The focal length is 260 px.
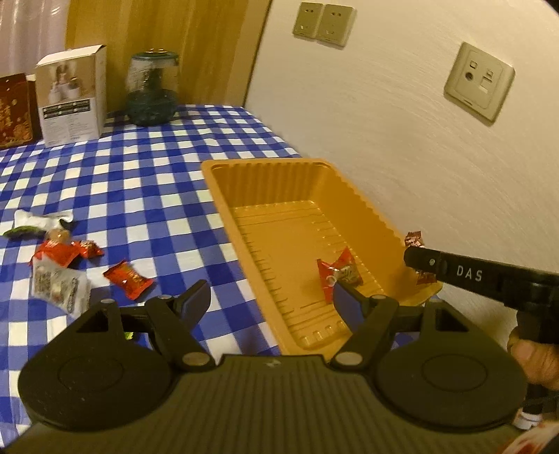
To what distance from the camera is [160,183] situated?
0.374 m

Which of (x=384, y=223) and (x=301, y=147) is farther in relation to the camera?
(x=301, y=147)

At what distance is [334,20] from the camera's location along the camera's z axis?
378 mm

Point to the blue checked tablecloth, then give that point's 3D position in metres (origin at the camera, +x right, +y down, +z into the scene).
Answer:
[140,168], at (-0.218, -0.087, 0.390)

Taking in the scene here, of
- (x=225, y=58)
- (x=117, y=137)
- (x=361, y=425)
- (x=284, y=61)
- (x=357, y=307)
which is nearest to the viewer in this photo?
(x=361, y=425)

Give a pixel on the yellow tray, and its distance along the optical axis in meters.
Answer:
[224, 206], 0.267 meters

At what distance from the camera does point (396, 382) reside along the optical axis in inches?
1.86

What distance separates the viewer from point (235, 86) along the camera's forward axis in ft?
2.162

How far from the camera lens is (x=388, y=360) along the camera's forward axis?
0.183 feet

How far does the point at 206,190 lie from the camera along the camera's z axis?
1.263 feet

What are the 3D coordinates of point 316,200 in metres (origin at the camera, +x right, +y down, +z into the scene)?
(0.073, -0.033, 0.419)

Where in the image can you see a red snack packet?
[338, 273]

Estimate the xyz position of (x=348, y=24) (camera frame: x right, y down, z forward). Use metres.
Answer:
(0.139, -0.355, 0.358)

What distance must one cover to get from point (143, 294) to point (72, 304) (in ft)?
0.253

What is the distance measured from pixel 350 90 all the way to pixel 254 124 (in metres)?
0.285

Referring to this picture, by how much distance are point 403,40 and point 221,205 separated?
364 millimetres

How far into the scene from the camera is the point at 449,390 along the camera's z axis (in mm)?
40

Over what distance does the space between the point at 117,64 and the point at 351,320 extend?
66.1 centimetres

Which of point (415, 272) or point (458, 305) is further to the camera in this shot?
point (458, 305)

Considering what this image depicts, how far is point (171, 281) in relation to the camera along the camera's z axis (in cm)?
25.7
